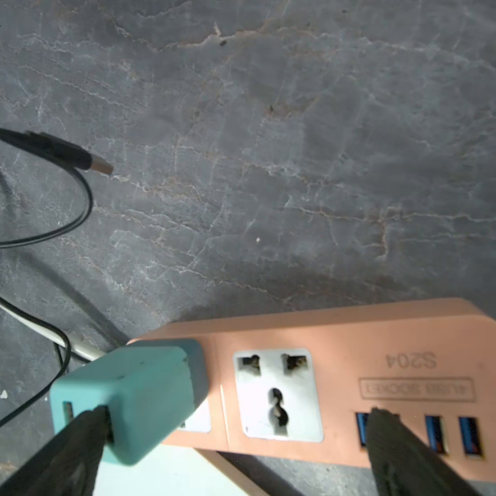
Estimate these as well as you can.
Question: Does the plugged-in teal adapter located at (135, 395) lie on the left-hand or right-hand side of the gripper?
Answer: Left for the plugged-in teal adapter located at (135, 395).

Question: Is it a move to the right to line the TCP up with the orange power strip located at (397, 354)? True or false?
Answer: True

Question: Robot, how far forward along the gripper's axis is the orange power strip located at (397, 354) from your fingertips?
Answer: Approximately 16 mm.

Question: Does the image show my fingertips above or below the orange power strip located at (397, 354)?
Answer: In the image, the fingertips are below the orange power strip located at (397, 354).

